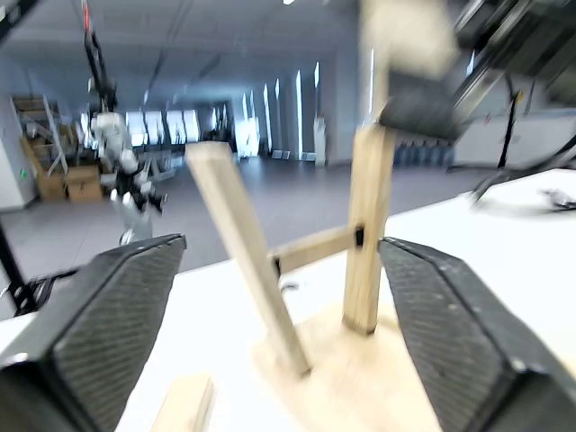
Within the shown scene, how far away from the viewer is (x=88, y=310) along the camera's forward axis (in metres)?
0.054

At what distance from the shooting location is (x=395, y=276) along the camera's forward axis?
0.087m

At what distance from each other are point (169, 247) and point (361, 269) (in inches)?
9.16

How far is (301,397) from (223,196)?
0.179m

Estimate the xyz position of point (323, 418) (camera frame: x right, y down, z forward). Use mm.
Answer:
(27, 146, 213)

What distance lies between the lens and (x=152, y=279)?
78 millimetres

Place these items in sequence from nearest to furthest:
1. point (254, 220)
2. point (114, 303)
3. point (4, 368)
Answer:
point (4, 368) < point (114, 303) < point (254, 220)

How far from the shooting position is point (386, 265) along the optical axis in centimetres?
9.4

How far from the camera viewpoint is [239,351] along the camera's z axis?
0.318 m

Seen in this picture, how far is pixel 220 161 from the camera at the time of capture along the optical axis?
0.185 meters

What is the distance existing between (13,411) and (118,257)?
34 mm

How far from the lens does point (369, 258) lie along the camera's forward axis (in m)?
0.281

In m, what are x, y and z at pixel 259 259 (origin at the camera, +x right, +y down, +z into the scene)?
(-0.022, 0.022, 0.209)

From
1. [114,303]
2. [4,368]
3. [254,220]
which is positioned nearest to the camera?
[4,368]

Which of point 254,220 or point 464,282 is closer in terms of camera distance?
point 464,282

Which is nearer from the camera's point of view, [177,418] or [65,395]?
[65,395]

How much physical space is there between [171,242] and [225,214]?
10.5cm

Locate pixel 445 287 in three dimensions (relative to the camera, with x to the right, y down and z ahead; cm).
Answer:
(3.6, 1.3, 6.2)

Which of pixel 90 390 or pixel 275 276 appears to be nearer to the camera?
pixel 90 390

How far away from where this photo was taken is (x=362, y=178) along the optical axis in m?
0.271

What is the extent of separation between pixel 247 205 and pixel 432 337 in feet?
0.504

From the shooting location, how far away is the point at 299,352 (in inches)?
9.68

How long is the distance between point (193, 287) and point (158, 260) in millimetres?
401
